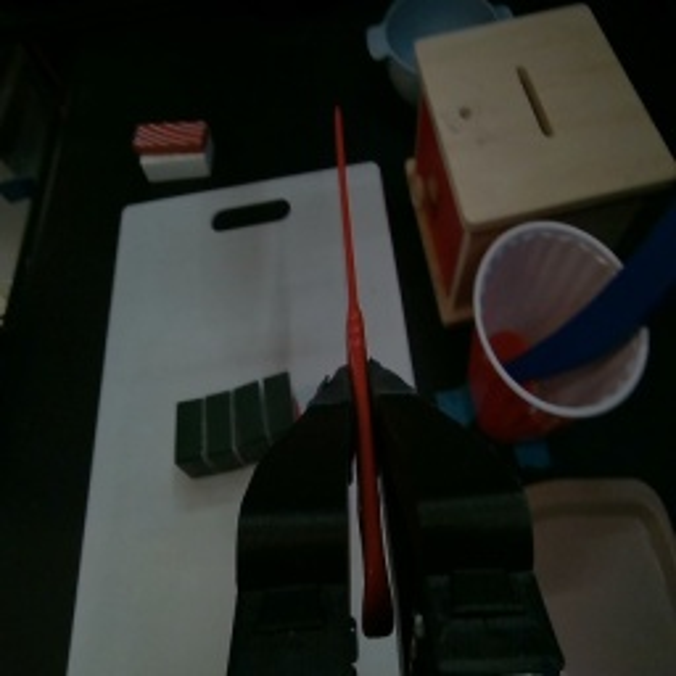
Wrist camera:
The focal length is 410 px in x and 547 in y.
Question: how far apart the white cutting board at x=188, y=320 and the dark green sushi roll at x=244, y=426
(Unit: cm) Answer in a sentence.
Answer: The actual distance between the white cutting board at x=188, y=320 and the dark green sushi roll at x=244, y=426 is close to 13.0 centimeters.

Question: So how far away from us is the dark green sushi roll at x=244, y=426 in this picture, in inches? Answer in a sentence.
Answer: The estimated depth of the dark green sushi roll at x=244, y=426 from the camera is 12.7 inches.

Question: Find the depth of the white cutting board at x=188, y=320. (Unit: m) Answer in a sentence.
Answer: The white cutting board at x=188, y=320 is at a depth of 0.407 meters.

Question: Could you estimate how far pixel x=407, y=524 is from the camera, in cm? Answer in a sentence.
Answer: The estimated depth of pixel x=407, y=524 from the camera is 8.0 centimeters.

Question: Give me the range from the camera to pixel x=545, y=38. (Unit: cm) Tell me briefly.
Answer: From the lens, pixel x=545, y=38 is about 36.5 centimeters away.

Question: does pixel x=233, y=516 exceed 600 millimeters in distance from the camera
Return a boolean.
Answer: false

